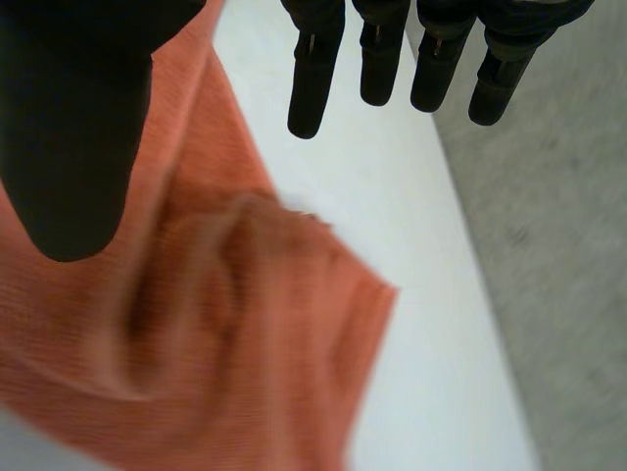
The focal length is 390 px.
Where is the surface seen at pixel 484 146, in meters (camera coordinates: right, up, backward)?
(0.274, 0.134, -0.604)

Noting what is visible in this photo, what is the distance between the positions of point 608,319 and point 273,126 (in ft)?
1.60

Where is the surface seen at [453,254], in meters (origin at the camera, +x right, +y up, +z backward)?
(0.203, -0.032, -0.547)

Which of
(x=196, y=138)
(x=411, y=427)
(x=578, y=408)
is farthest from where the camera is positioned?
(x=578, y=408)

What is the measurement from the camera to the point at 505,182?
583mm

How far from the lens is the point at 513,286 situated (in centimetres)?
57.2

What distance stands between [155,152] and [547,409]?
604 millimetres

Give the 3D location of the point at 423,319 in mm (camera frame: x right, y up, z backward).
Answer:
(128, -98, -434)

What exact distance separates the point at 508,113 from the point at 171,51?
19.94 inches

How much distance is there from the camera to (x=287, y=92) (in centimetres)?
37.6

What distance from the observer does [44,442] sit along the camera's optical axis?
173 mm

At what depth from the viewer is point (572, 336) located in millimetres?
518

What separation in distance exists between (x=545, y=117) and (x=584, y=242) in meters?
0.18

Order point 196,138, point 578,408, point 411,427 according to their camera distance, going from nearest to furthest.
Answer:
1. point 196,138
2. point 411,427
3. point 578,408

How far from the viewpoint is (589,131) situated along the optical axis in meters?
0.51

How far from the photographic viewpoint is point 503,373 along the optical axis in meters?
0.55

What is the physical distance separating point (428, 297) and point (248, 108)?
294 millimetres

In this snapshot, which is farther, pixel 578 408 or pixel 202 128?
pixel 578 408

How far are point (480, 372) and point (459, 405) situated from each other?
3.21 inches

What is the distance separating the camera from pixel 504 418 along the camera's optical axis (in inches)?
20.13

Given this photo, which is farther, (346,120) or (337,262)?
(346,120)

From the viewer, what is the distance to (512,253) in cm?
57.4

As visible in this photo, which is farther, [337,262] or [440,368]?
[440,368]
